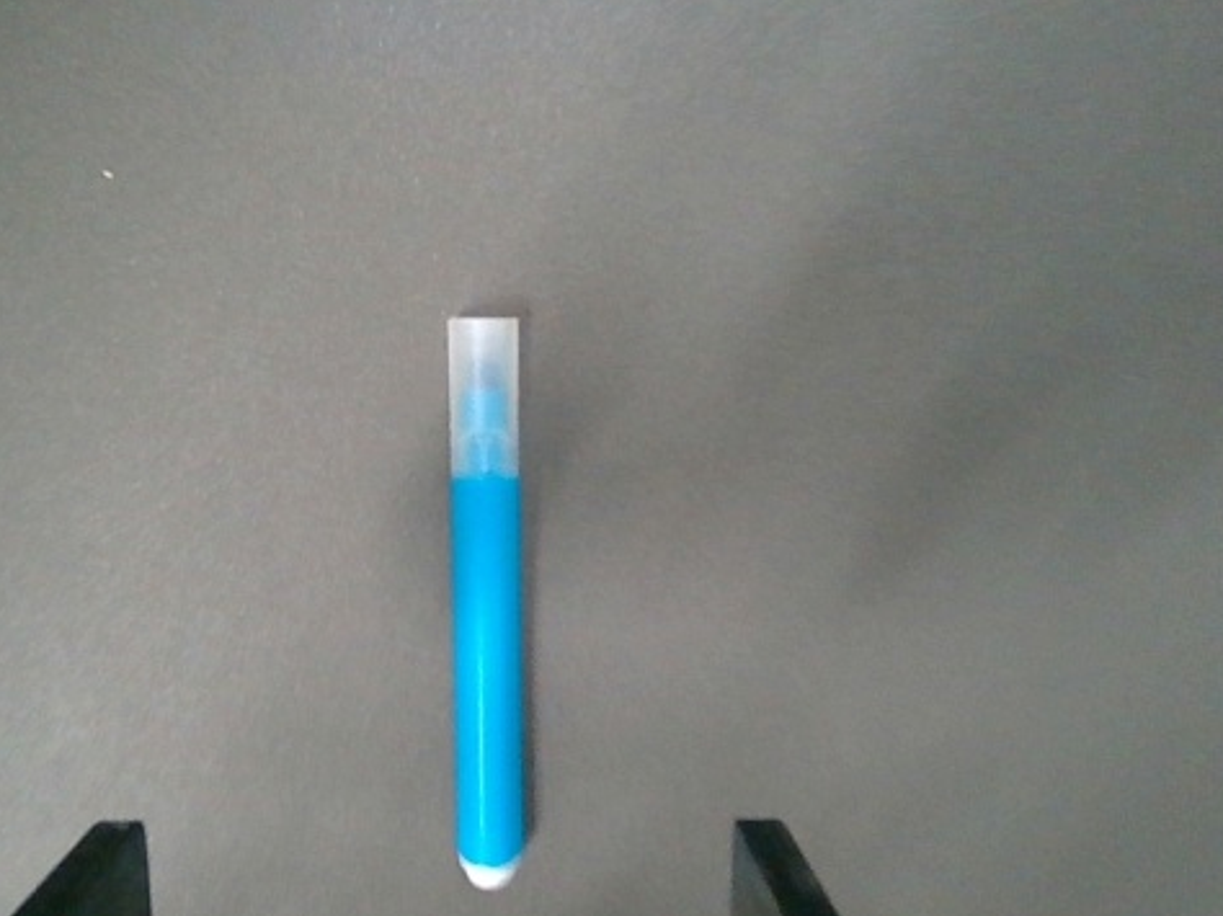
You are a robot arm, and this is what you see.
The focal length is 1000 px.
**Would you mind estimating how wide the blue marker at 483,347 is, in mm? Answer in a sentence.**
The blue marker at 483,347 measures 14 mm across.

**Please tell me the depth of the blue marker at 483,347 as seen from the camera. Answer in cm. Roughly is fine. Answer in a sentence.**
From where the picture was taken, the blue marker at 483,347 is about 22 cm away.

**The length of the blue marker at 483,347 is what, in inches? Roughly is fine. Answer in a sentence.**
The longest measurement of the blue marker at 483,347 is around 5 in.

